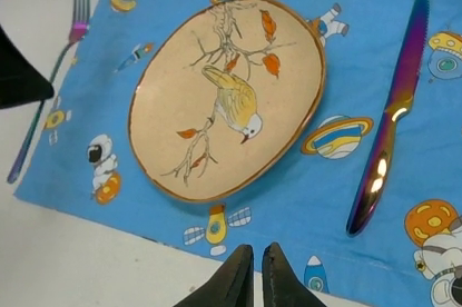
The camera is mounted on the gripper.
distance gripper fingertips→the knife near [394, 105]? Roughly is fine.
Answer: 23 cm.
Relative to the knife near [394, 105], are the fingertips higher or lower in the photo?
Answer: Lower.
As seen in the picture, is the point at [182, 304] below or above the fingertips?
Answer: Below.
